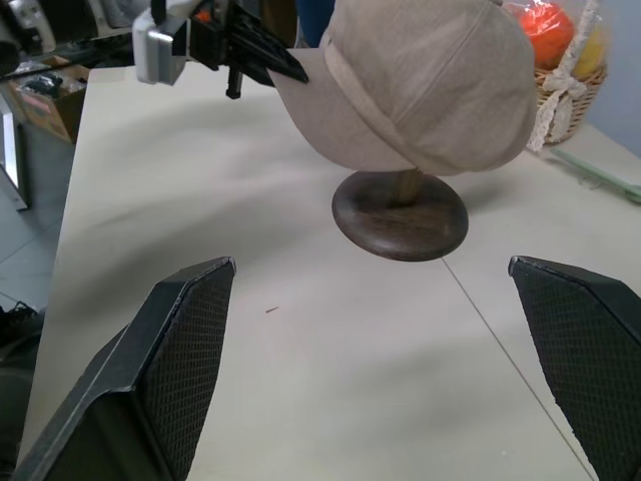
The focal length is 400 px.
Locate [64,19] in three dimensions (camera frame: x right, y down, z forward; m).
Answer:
(-0.188, -0.166, 0.294)

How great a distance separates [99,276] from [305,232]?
8.03 inches

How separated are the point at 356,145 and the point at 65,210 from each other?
1.084 ft

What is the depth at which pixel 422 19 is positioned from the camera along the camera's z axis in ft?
0.854

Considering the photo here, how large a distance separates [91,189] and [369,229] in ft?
1.061

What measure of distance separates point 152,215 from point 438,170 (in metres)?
0.296

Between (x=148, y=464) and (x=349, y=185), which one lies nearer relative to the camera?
(x=148, y=464)

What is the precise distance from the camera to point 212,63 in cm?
32.2

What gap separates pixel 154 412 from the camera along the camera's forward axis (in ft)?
0.199

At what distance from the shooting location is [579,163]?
522 millimetres

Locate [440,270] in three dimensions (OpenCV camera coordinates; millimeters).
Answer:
(124, 29, 394)

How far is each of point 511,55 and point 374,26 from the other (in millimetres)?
96

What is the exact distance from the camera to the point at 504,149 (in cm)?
30.8

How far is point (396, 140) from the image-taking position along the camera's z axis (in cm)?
31.1

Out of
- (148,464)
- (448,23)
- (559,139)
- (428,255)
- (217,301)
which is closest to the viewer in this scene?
(148,464)

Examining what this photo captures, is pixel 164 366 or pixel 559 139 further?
pixel 559 139

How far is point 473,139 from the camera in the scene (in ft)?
0.976

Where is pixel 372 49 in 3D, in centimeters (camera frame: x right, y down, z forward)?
(4.0, -13.7, 28.2)

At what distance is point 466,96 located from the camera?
0.274 m

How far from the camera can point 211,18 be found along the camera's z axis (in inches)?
11.90

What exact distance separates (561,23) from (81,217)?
611mm

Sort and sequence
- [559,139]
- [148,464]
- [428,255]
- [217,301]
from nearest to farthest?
1. [148,464]
2. [217,301]
3. [428,255]
4. [559,139]

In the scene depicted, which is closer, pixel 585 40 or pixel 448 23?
pixel 448 23
